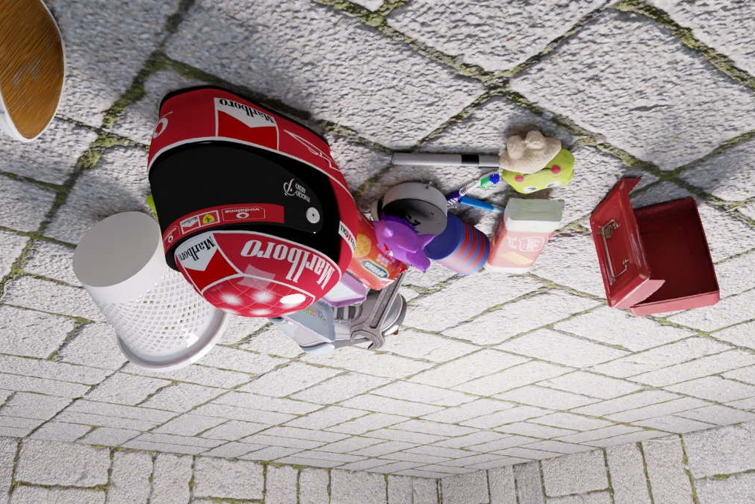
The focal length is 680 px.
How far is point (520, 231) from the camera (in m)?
1.01
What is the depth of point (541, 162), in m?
0.84
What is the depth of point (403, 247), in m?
0.91
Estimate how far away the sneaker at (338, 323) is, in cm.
126.6
